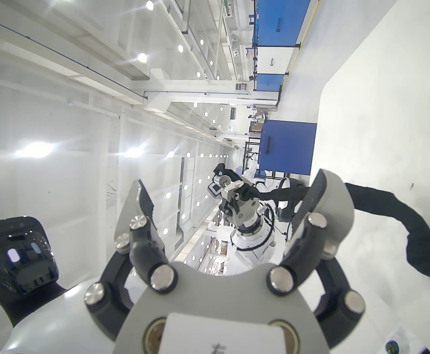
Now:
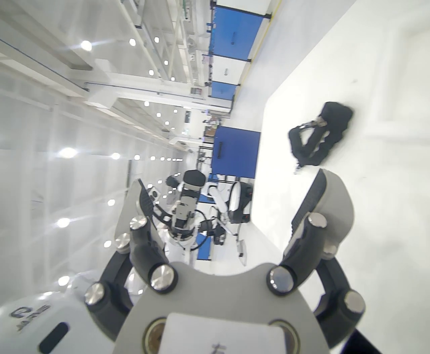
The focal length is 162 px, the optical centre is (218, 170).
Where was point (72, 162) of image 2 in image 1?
[137, 160]
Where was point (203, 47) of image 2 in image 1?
[246, 40]
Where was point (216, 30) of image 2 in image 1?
[260, 20]
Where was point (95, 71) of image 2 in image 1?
[151, 80]
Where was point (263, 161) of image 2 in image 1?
[320, 154]
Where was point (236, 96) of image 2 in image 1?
[284, 86]
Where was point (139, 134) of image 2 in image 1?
[189, 134]
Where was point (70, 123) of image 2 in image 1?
[133, 128]
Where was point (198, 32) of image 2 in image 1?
[241, 26]
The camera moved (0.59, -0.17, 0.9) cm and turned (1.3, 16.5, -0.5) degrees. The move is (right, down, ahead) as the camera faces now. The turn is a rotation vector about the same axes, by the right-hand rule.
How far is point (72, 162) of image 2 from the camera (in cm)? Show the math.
Match in image 1: (137, 160)
Lens distortion: too large to triangulate
Depth ≈ 308.4 cm
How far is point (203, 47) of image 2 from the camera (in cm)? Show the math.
Match in image 1: (246, 40)
Lens distortion: too large to triangulate
Depth ≈ 501.3 cm
